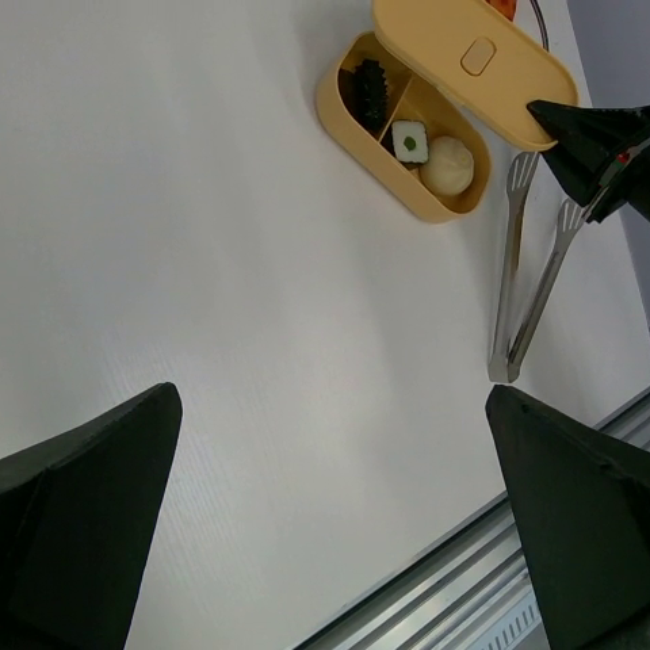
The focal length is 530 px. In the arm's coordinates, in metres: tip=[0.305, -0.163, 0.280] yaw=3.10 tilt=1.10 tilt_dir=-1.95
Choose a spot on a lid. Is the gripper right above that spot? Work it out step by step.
Lid: at (458, 44)
Where the gripper would land: (136, 398)
Gap right in the picture ≈ 0.204 m
Gap up in the picture ≈ 0.286 m
Picture right, in the arm's axes = (cos(yaw), sin(yaw)) = (cos(3.10), sin(3.10)) = (-0.999, 0.042)
Picture up, in the arm's axes = (-sin(yaw), cos(yaw)) = (-0.042, -0.999)
Move = gap right × picture right + gap up × picture up = 0.204 × (-0.999, 0.042) + 0.286 × (-0.042, -0.999) = (-0.216, -0.277) m
Goal = tip + move = (0.305, -0.163) + (-0.216, -0.277) = (0.089, -0.440) m
Distance to move = √((-0.216)² + (-0.277)²) = 0.351 m
Lined up (within 0.02 m)? 0.351 ≥ 0.02, so no
